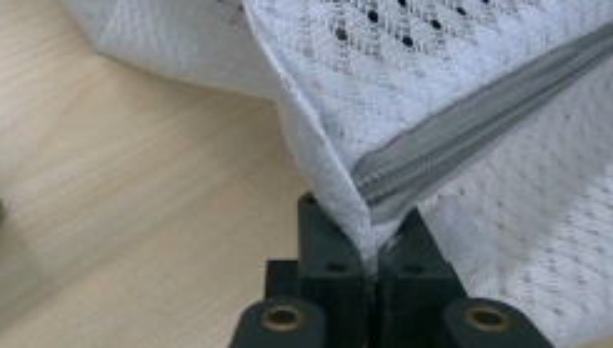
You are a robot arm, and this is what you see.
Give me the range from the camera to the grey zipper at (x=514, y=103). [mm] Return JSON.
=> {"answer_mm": 143}
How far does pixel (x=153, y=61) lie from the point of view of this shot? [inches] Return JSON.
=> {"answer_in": 8.8}
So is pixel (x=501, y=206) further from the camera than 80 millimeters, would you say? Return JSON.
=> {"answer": true}
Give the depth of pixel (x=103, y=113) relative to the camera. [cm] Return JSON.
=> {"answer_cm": 22.1}
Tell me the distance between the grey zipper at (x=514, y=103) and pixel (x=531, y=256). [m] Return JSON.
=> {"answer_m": 0.044}
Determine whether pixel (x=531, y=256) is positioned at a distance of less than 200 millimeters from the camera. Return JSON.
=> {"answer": true}
